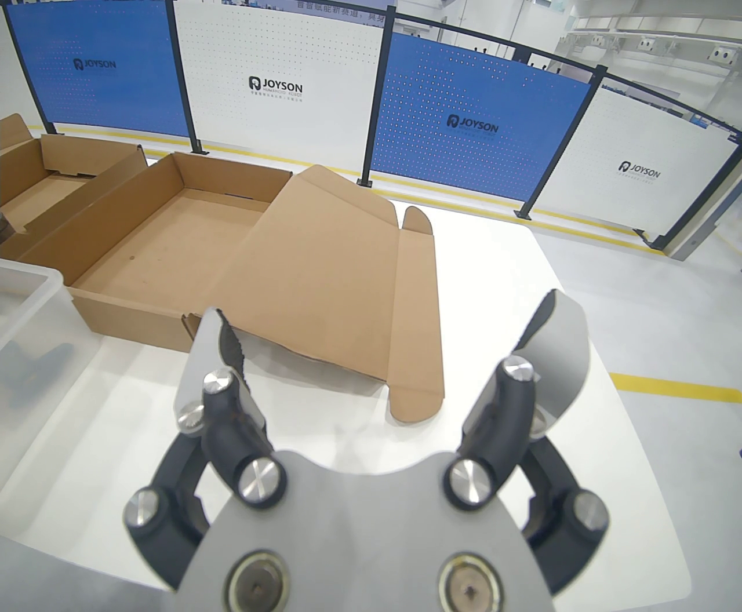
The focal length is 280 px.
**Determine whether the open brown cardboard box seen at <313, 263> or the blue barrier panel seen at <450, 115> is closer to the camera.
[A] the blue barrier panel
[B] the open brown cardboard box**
B

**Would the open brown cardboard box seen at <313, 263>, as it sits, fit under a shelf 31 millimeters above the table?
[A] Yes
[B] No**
B

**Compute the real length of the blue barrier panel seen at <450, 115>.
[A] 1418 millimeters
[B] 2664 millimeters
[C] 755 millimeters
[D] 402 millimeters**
A

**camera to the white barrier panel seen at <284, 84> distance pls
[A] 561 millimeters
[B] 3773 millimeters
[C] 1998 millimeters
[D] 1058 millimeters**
C

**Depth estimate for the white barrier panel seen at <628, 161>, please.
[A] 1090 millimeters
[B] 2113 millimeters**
B

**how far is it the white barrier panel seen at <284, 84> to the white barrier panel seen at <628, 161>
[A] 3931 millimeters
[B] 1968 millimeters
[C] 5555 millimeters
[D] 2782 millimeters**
D

